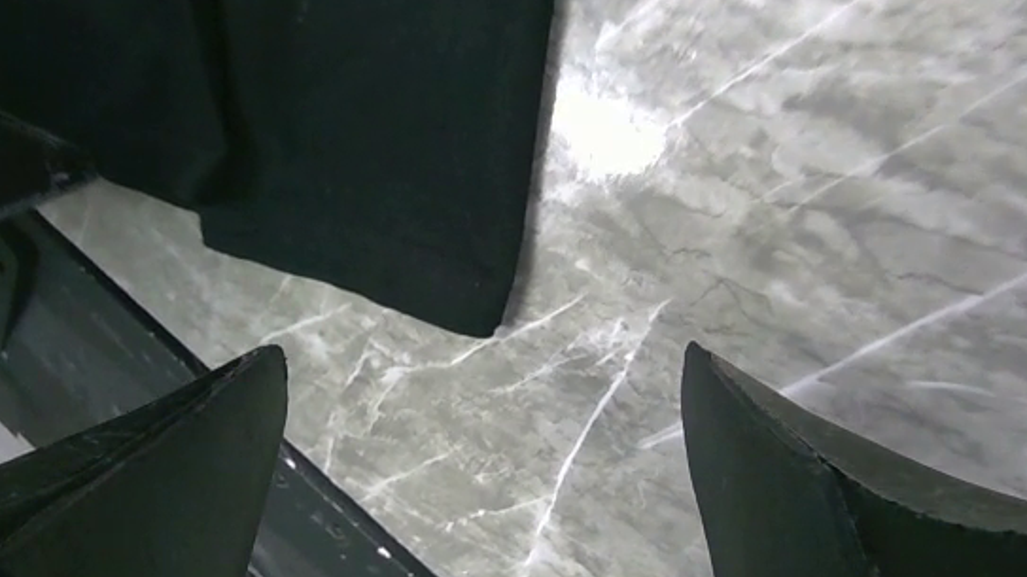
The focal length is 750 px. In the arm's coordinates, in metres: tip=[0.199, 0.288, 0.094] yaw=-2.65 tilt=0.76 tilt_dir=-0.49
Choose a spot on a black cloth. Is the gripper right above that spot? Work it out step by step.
Black cloth: pixel (284, 21)
Going straight down, the gripper lands at: (618, 272)
Gap right in the picture ≈ -0.116 m
Gap up in the picture ≈ 0.072 m
Picture right, in the arm's axes = (cos(yaw), sin(yaw)) = (cos(-2.65), sin(-2.65)) = (-0.882, -0.472)
Picture up, in the arm's axes = (-sin(yaw), cos(yaw)) = (0.472, -0.882)
Move = gap right × picture right + gap up × picture up = -0.116 × (-0.882, -0.472) + 0.072 × (0.472, -0.882) = (0.136, -0.009) m
New position = tip + move = (0.199, 0.288) + (0.136, -0.009) = (0.335, 0.279) m
Length of the move = √(0.136² + (-0.009)²) = 0.136 m
Lined up (within 0.02 m)? 0.136 ≥ 0.02, so no
